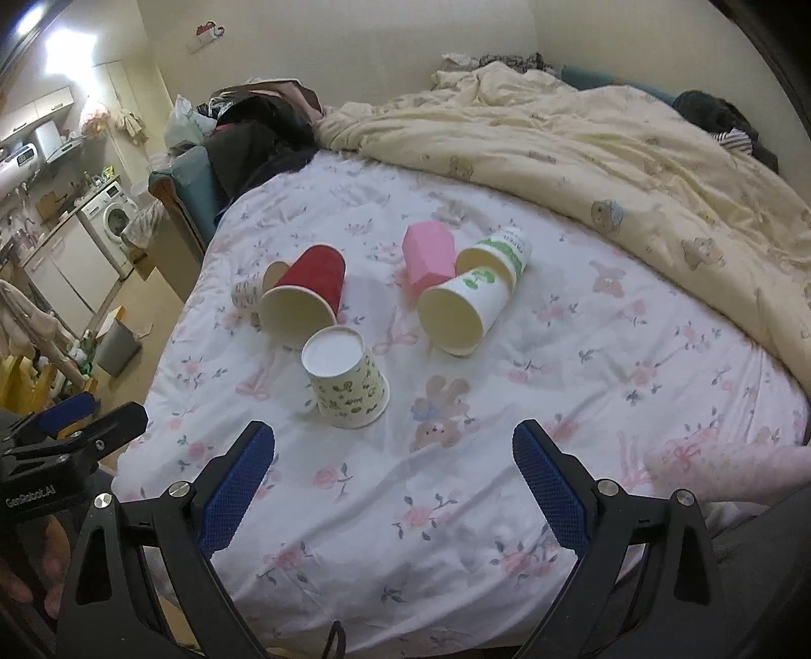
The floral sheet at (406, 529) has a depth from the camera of 19.3 centimeters.
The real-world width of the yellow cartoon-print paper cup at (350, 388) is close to 5.5 centimeters.
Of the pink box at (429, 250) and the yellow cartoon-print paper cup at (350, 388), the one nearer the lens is the yellow cartoon-print paper cup.
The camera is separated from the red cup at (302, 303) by 29.9 centimeters.
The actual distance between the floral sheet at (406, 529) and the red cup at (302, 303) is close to 22.4 centimeters.
